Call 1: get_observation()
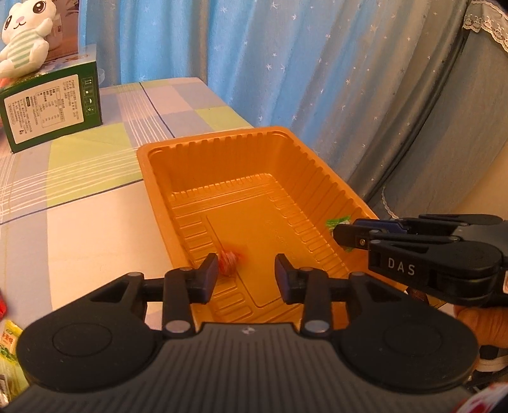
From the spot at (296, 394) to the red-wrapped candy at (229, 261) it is 7.8 in.
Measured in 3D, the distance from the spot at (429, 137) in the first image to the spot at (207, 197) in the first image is 40.0 in.
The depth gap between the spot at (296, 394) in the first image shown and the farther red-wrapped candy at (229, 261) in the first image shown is 7.7 in.
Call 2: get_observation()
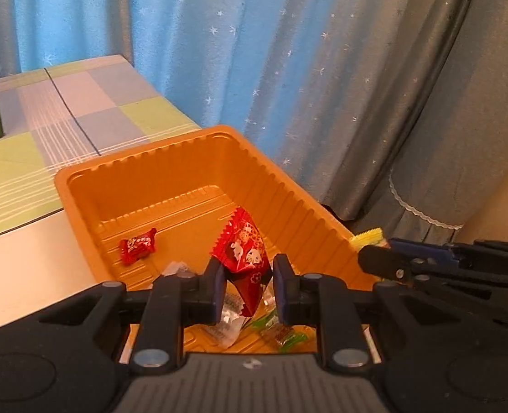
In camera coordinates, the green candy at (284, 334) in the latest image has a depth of 11.2 in.
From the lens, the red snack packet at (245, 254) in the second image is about 5.7 in away.
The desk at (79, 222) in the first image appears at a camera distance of 9.2 in.
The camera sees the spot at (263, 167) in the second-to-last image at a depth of 13.8 in.
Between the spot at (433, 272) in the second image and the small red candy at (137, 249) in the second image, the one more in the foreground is the spot at (433, 272) in the second image.
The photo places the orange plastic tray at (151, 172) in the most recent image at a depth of 13.9 in.
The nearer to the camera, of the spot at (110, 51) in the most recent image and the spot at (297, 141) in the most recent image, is the spot at (110, 51) in the most recent image.
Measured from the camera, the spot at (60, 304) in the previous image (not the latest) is 6.5 in away.
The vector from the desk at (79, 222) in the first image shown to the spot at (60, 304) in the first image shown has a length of 4.1 in.
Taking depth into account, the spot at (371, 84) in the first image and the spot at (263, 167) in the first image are 30.0 in apart.
